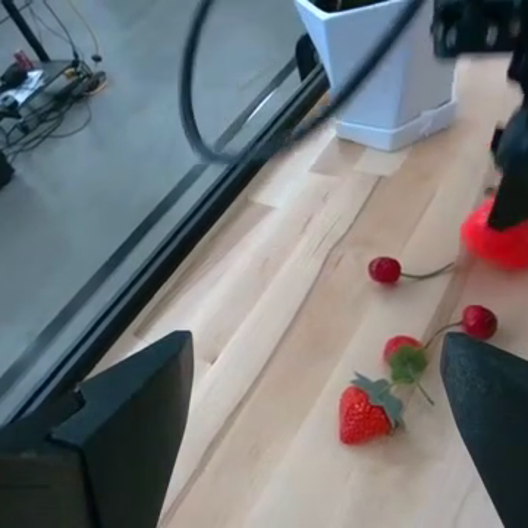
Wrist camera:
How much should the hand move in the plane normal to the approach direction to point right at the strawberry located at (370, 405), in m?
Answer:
right by 0.046 m / down by 0.117 m
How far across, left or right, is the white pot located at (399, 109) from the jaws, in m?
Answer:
right by 0.102 m
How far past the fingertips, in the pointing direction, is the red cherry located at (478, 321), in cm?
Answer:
~18.2 cm
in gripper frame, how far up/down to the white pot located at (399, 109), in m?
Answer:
up by 0.045 m
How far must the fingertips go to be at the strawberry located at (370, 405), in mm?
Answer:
~189 mm
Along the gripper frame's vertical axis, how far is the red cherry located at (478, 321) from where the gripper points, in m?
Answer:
down by 0.082 m
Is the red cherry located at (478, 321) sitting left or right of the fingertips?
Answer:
right
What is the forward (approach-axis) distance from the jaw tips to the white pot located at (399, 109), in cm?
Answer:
~35.9 cm
